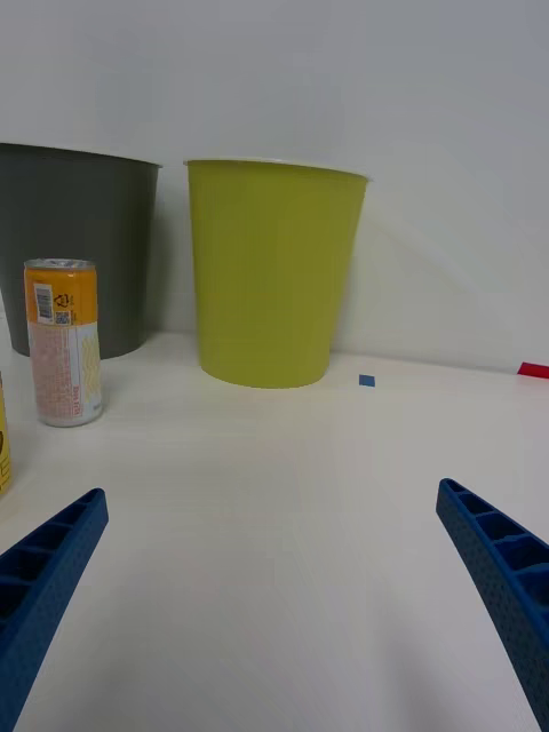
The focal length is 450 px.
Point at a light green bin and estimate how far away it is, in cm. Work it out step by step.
Position in the image: (276, 270)
Edge pixels: (254, 387), (277, 163)
Size in pixels = sqrt((277 - 254)^2 + (387 - 163)^2) = 225 px
Physical size: about 22.9 cm
Depth = focal length * physical size / size in pixels = 450 * 22.9 / 225 = 45.8 cm
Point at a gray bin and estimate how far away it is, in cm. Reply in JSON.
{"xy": [94, 217], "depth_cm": 47.3}
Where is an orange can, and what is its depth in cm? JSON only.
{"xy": [65, 342], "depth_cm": 34.7}
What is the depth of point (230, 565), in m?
0.251
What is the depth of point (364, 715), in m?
0.181
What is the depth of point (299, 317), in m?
0.476
